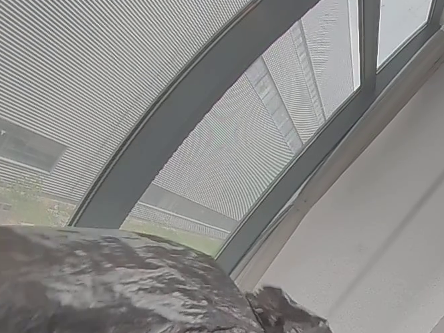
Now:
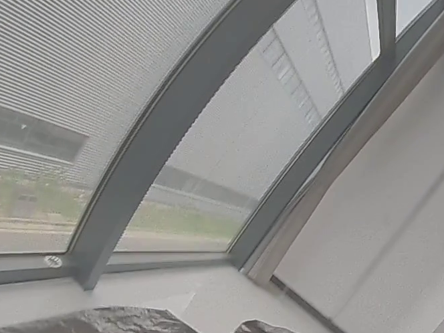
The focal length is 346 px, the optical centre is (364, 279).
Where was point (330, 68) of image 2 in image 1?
[313, 96]
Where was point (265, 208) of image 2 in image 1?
[245, 228]
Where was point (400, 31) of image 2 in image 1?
[381, 63]
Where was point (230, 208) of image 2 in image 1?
[207, 227]
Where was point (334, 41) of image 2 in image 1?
[317, 69]
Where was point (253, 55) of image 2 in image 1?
[237, 82]
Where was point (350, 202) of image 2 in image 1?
[326, 227]
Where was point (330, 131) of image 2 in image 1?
[309, 157]
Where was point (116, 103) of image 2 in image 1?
[99, 125]
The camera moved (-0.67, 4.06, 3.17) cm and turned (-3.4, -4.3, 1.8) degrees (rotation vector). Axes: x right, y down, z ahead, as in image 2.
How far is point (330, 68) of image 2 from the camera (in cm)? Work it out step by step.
In image 1: (313, 96)
Lens distortion: too large to triangulate
Depth by eye ≈ 196.9 cm
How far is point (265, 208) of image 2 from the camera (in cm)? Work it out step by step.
In image 1: (245, 228)
Lens distortion: too large to triangulate
Depth by eye ≈ 257.1 cm
